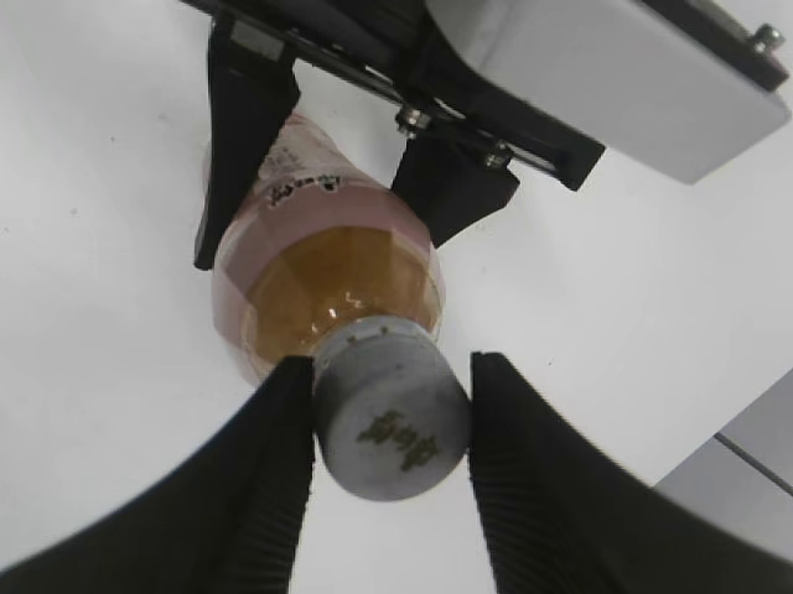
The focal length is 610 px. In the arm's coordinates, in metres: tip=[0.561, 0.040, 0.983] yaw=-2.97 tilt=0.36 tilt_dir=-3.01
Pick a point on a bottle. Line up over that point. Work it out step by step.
Bottle: pixel (336, 265)
Spot straight below the gripper: (393, 401)
Error right in the picture ≈ -0.004 m
Error up in the picture ≈ 0.020 m
Picture right, in the arm's axes = (cos(yaw), sin(yaw)) = (cos(-2.97), sin(-2.97)) = (-0.985, -0.171)
Picture up, in the arm's axes = (-sin(yaw), cos(yaw)) = (0.171, -0.985)
Move = error right × picture right + error up × picture up = -0.004 × (-0.985, -0.171) + 0.020 × (0.171, -0.985) = (0.007, -0.019) m
New position = tip + move = (0.561, 0.040) + (0.007, -0.019) = (0.568, 0.021) m
Distance to move = √(0.007² + (-0.019)²) = 0.02025 m
Lined up already (within 0.02 m)? 0.02025 ≥ 0.02, so no
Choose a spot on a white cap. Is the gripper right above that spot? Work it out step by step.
White cap: pixel (393, 427)
Spot straight below the gripper: (393, 401)
Error right in the picture ≈ -0.005 m
Error up in the picture ≈ 0.005 m, ignoring height (the point only appears below the landing spot because of the viewpoint)
Picture right, in the arm's axes = (cos(yaw), sin(yaw)) = (cos(-2.97), sin(-2.97)) = (-0.985, -0.171)
Picture up, in the arm's axes = (-sin(yaw), cos(yaw)) = (0.171, -0.985)
Move = error right × picture right + error up × picture up = -0.005 × (-0.985, -0.171) + 0.005 × (0.171, -0.985) = (0.006, -0.004) m
New position = tip + move = (0.561, 0.040) + (0.006, -0.004) = (0.567, 0.036) m
Distance to move = √(0.006² + (-0.004)²) = 0.007 m
Lined up (within 0.02 m)? 0.007 < 0.02, so yes
